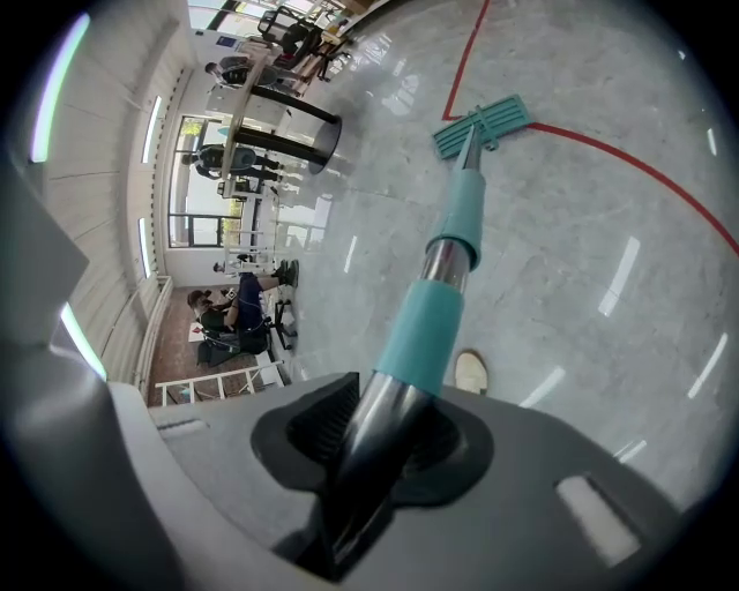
(1) Do you think pixel (485, 269) or pixel (336, 378) is closer to the camera? Return JSON.
Solution: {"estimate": "pixel (336, 378)"}
(2) For this image, determine the depth of pixel (344, 291). Answer in mm. Return JSON.
Solution: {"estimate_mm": 1040}
(3) Please report the distance between the lens and pixel (345, 320). Answer in mm. Return JSON.
Solution: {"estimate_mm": 1058}
(4) I'd like the distance from the camera to pixel (344, 348). Answer in mm. Return JSON.
Solution: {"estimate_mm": 1094}
(5) How far is pixel (425, 172) from me, looking through this camera, in mm? Return JSON.
Solution: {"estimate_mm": 585}
(6) How much distance lies between pixel (344, 291) and pixel (344, 348), point to point, in mm? Return JSON.
Solution: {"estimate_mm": 373}
